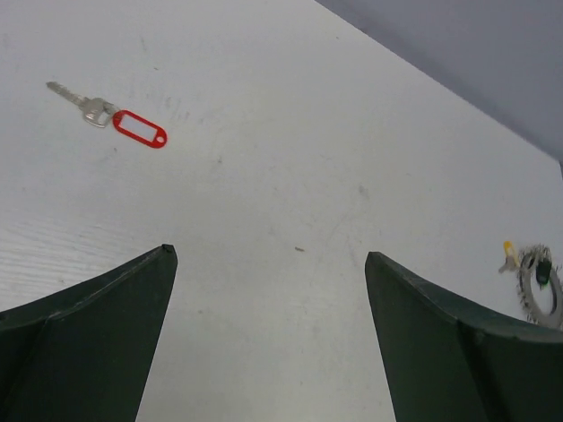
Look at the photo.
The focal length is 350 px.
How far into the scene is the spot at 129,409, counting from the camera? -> ~108 millimetres
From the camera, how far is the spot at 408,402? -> ~98 millimetres
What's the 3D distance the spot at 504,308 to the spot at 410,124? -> ~330 millimetres
